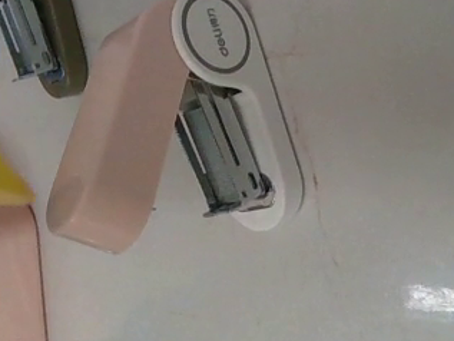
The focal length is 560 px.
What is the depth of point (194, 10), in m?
0.137
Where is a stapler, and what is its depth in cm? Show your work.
Position in the image: (184, 69)
Edges: (71, 131), (278, 101)
Apparent span = sqrt((278 - 71)^2 + (131 - 101)^2) = 209 px
Actual span: about 5.3 cm
Distance from the camera = focal length * actual span / apparent span = 560 * 5.3 / 209 = 14.2 cm
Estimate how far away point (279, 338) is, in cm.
18.0
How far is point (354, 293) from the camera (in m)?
0.153
